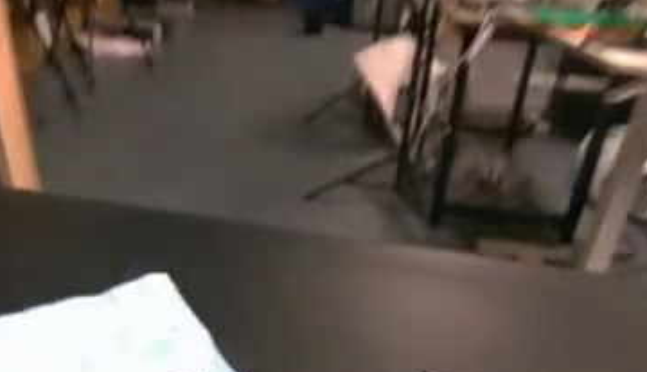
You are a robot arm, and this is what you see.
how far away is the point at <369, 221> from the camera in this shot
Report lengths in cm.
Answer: 229 centimetres.
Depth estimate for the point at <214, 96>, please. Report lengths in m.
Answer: 3.69 metres.
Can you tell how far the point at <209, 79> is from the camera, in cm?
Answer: 398 centimetres.
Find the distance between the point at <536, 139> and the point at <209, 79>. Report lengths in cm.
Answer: 207 centimetres.
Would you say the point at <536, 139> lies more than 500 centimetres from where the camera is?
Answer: No.
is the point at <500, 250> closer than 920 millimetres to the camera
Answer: No.
